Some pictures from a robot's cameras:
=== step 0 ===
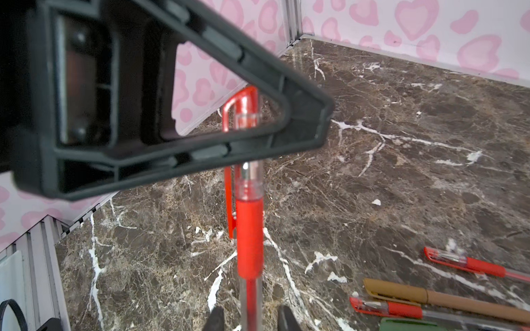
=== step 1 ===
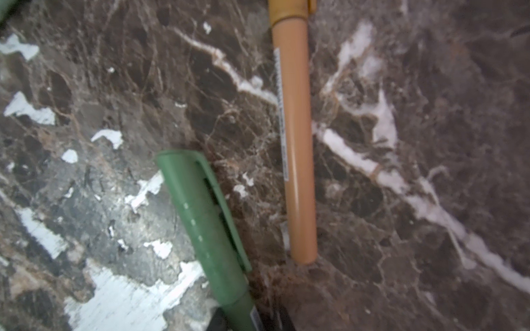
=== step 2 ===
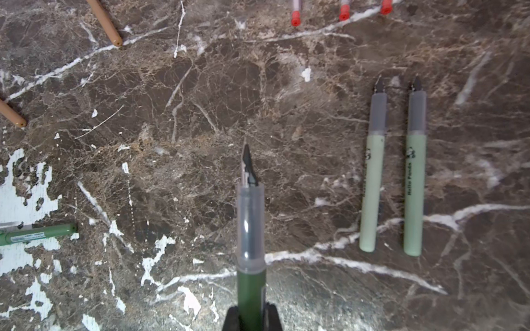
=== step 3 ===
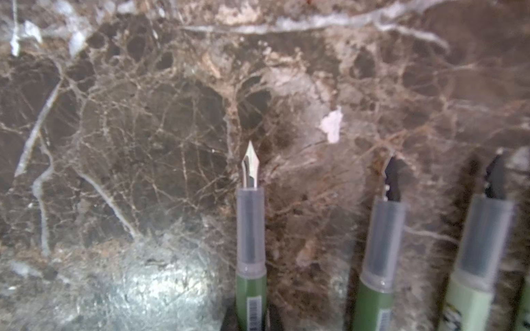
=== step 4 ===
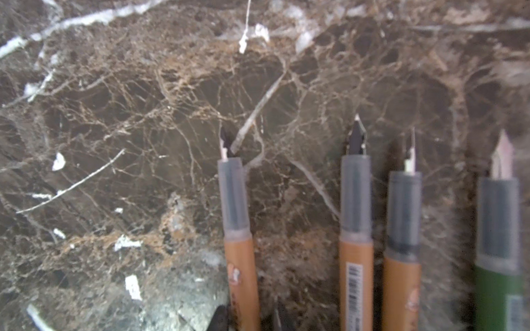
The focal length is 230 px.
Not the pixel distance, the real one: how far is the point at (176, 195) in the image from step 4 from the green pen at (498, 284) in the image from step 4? Roughly 13 cm.
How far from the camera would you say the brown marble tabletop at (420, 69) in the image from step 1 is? Roughly 9 cm from the viewpoint.
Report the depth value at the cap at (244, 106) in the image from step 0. The camera is 7 cm from the cap at (244, 106) in the image from step 0.
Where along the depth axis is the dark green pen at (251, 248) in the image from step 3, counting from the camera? It's 8 cm away.
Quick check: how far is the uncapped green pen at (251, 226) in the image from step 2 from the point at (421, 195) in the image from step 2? Just about 14 cm.
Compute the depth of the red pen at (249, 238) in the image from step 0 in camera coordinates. It's roughly 9 cm from the lens.
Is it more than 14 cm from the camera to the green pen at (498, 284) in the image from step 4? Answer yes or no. no
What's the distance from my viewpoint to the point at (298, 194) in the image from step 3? It's about 9 cm away.
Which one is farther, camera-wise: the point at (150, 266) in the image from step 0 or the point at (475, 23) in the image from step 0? The point at (475, 23) in the image from step 0 is more distant.
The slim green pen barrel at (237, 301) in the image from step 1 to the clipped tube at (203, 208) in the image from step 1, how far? roughly 4 cm
